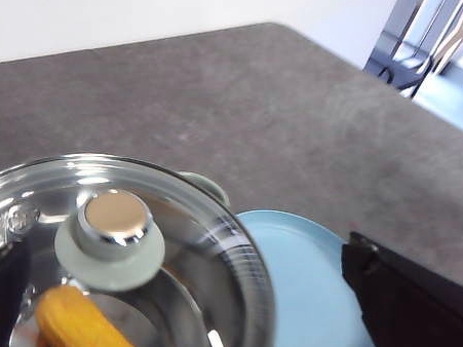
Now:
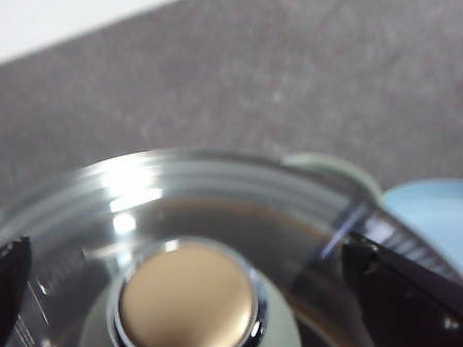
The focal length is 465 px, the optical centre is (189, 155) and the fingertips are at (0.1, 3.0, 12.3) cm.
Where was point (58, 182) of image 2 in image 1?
[40, 158]
